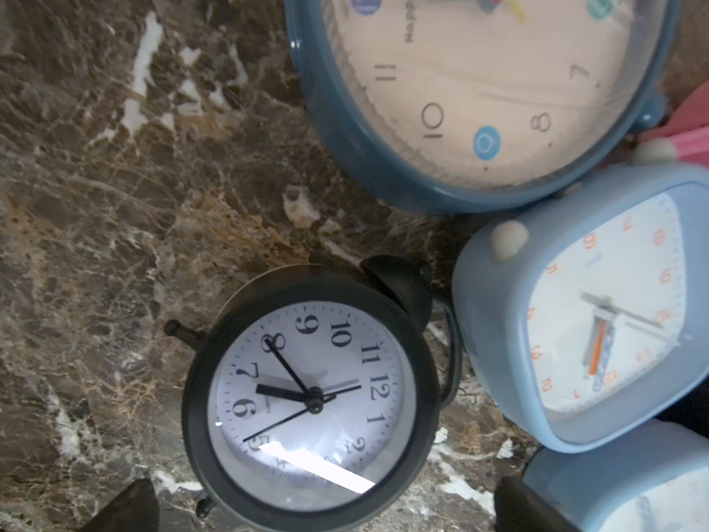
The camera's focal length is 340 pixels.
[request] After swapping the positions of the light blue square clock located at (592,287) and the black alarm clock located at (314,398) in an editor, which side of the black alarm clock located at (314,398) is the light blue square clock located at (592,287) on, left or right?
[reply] left
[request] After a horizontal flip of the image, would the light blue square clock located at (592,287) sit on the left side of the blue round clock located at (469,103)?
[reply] yes
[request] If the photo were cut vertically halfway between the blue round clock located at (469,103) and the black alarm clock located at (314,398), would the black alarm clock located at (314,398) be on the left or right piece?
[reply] left
